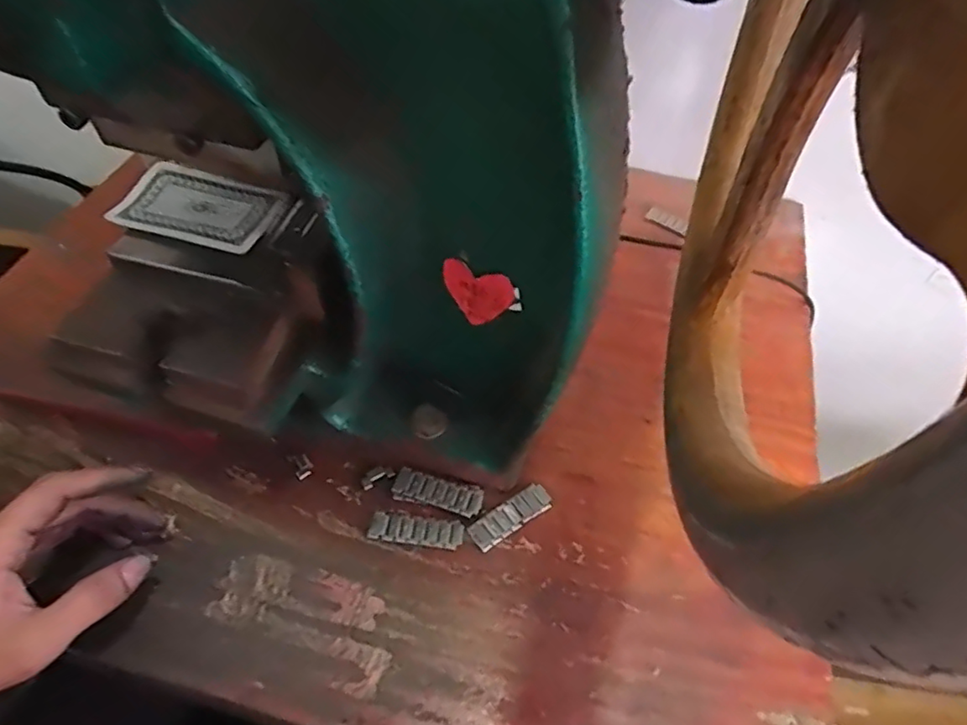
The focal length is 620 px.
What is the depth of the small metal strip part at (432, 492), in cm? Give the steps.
Edges: (394, 481), (483, 505)
Real span ~ 5.5 cm
Span in pixels = sqrt((483 - 394)**2 + (505 - 481)**2) = 92 px
Depth = focal length * real span / span in pixels = 620 * 5.5 / 92 = 37.1 cm
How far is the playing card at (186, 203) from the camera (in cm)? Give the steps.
Edges: (105, 217), (290, 203)
Real span ~ 10.6 cm
Span in pixels = sqrt((290 - 105)**2 + (217 - 203)**2) = 186 px
Depth = focal length * real span / span in pixels = 620 * 10.6 / 186 = 35.3 cm
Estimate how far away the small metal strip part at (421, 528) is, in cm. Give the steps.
Edges: (370, 523), (463, 537)
Real span ~ 5.5 cm
Span in pixels = sqrt((463 - 370)**2 + (537 - 523)**2) = 94 px
Depth = focal length * real span / span in pixels = 620 * 5.5 / 94 = 36.3 cm
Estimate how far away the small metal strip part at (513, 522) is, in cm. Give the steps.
Edges: (472, 542), (546, 491)
Real span ~ 5.3 cm
Span in pixels = sqrt((546 - 472)**2 + (542 - 491)**2) = 90 px
Depth = focal length * real span / span in pixels = 620 * 5.3 / 90 = 36.5 cm
